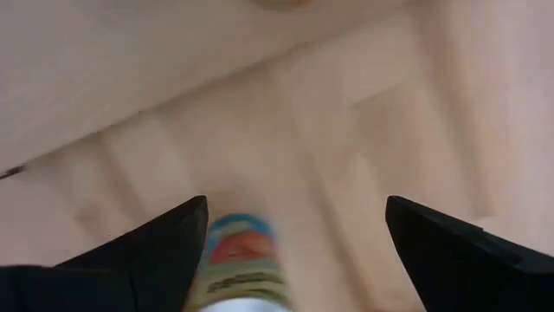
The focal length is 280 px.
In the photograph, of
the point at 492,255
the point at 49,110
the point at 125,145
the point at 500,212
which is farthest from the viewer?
the point at 500,212

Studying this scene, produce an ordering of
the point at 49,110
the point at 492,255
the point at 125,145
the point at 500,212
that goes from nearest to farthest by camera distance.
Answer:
the point at 492,255, the point at 49,110, the point at 125,145, the point at 500,212

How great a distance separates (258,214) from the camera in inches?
9.11

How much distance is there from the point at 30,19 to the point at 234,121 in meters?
0.127

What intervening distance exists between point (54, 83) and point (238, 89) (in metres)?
0.110

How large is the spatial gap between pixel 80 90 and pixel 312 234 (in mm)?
196

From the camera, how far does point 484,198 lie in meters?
0.260

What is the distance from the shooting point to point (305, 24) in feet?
0.553

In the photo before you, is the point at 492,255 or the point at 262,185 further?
the point at 262,185

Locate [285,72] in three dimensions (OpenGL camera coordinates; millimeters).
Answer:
(8, 63, -208)

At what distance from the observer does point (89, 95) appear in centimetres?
16.0

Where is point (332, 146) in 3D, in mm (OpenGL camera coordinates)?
(47, 9, -227)

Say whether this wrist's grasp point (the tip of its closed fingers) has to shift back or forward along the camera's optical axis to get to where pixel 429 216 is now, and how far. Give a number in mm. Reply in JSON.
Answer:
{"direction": "back", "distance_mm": 25}

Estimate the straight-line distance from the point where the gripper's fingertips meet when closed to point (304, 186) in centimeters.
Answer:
12.3

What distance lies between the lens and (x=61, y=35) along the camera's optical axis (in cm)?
15.2

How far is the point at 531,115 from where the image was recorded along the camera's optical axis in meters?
0.247

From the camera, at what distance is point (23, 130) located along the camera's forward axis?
159mm

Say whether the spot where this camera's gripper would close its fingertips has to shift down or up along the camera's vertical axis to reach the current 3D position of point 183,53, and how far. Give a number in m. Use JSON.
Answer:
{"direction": "up", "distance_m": 0.079}

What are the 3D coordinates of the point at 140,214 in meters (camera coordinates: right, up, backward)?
(-0.104, -0.044, -0.218)

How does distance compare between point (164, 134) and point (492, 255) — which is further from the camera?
point (164, 134)

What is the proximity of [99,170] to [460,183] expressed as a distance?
0.302m

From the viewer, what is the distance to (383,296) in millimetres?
270

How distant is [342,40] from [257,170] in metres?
0.117

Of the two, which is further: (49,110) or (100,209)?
(100,209)

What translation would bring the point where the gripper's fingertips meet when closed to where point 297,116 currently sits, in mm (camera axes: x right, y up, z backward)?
(7, 50, -108)

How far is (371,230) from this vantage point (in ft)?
0.821

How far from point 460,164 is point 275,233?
0.575ft
